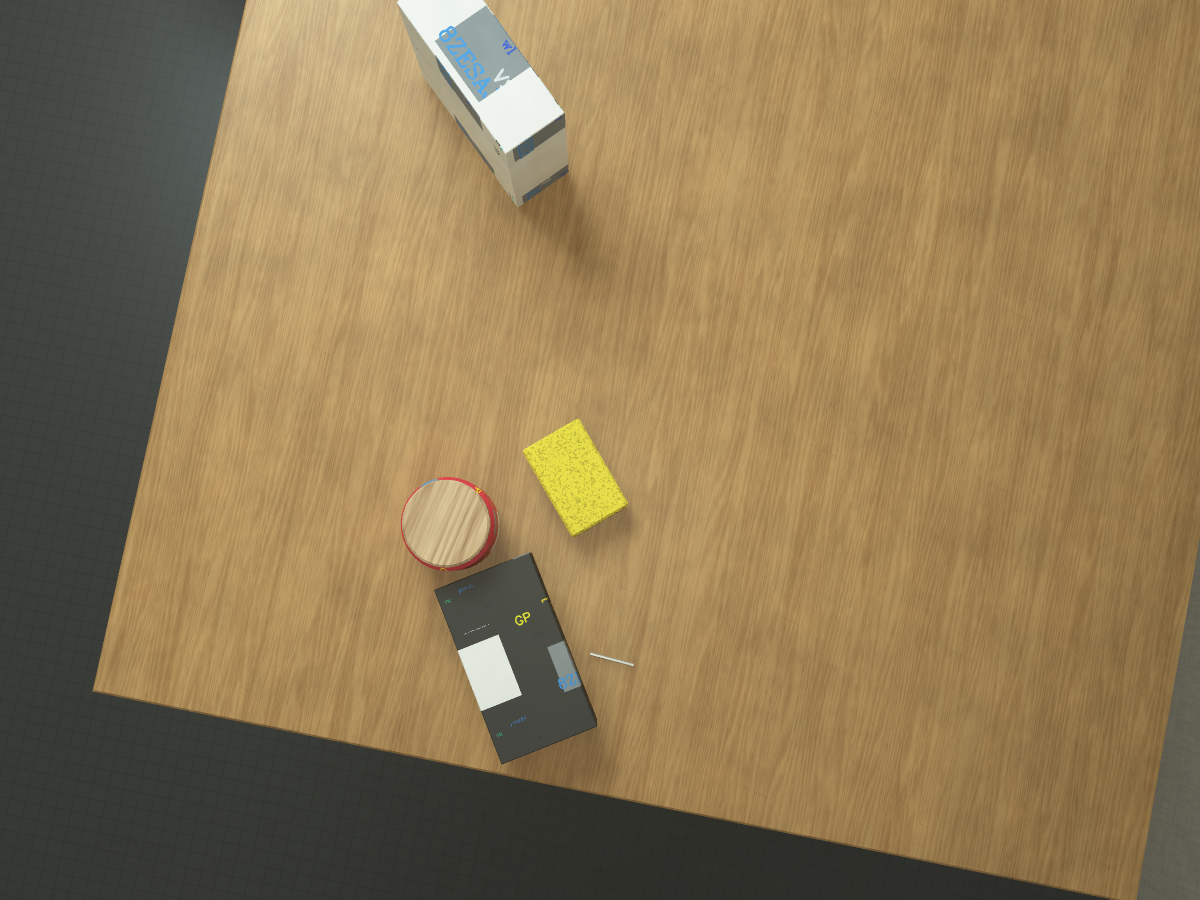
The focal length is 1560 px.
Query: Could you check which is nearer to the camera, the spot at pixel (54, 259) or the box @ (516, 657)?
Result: The box @ (516, 657)
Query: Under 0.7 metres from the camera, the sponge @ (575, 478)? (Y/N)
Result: N
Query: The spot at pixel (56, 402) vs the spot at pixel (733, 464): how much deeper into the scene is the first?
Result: 0.87 metres
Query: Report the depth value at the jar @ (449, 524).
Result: 1.36 metres
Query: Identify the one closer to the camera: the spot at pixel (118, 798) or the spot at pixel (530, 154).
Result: The spot at pixel (530, 154)
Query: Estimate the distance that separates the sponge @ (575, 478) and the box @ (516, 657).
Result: 0.17 metres
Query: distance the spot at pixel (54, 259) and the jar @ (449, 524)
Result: 1.25 metres
